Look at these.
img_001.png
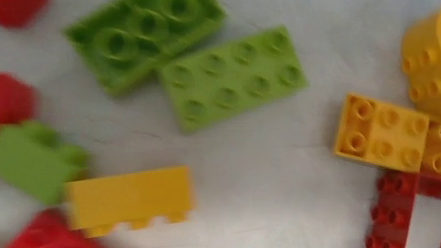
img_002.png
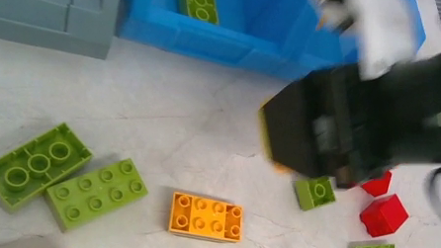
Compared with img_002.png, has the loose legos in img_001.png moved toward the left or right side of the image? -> Right.
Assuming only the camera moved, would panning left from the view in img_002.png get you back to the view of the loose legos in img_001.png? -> Yes.
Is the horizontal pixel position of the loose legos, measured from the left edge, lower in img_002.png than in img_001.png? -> Yes.
